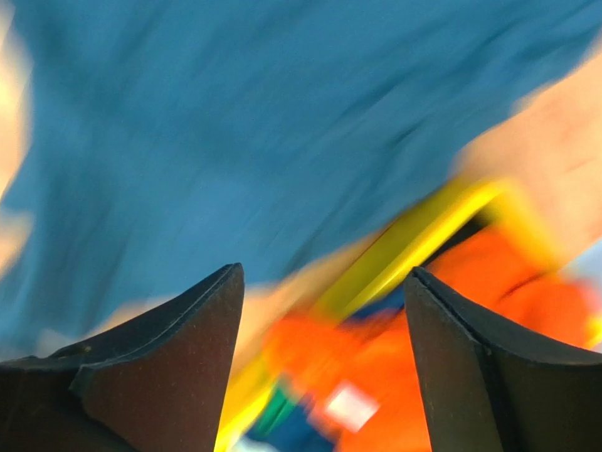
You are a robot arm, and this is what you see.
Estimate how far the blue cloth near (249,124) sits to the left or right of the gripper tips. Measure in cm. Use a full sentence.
To be in line with the blue cloth near (249,124), the fingertips should slide 5.0 cm to the left.

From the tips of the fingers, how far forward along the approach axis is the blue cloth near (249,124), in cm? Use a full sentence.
The along-axis distance from the fingertips to the blue cloth near (249,124) works out to 14.5 cm.

